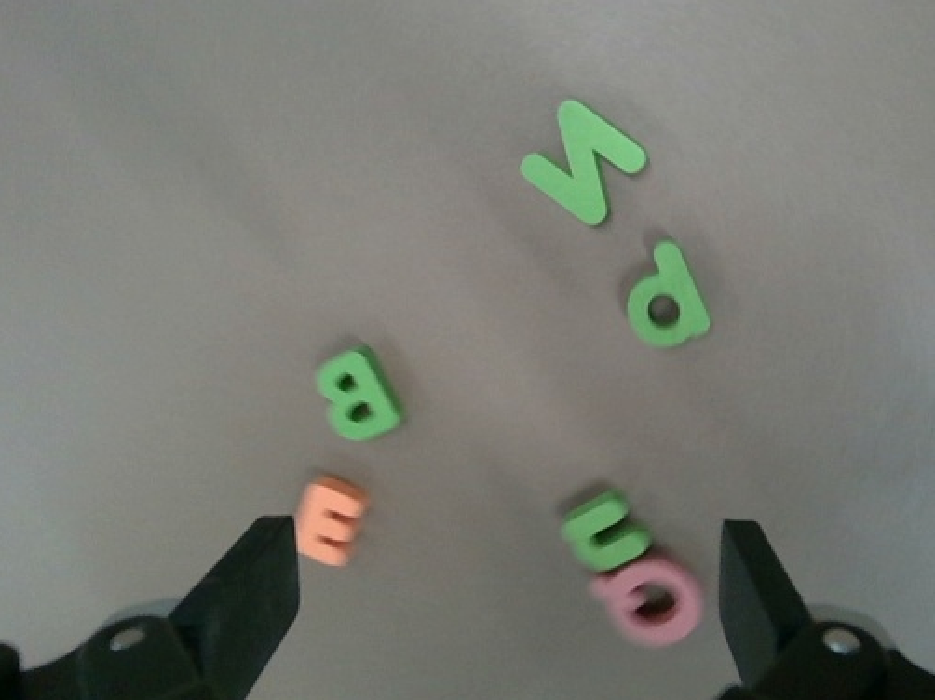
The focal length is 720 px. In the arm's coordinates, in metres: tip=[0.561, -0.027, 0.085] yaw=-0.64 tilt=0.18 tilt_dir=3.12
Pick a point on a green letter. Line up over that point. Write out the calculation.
Green letter: pixel (669, 289)
Spot straight below the gripper: (562, 412)
Error right in the picture ≈ 0.036 m
Error up in the picture ≈ 0.047 m
Picture right, in the arm's axes = (cos(yaw), sin(yaw)) = (cos(-0.64), sin(-0.64)) = (0.802, -0.597)
Picture up, in the arm's axes = (-sin(yaw), cos(yaw)) = (0.597, 0.802)
Move = error right × picture right + error up × picture up = 0.036 × (0.802, -0.597) + 0.047 × (0.597, 0.802) = (0.057, 0.016) m
Goal = tip + move = (0.561, -0.027) + (0.057, 0.016) = (0.618, -0.011) m
Length of the move = √(0.057² + 0.016²) = 0.059 m
Lined up before moving (within 0.02 m)? 0.059 ≥ 0.02, so no
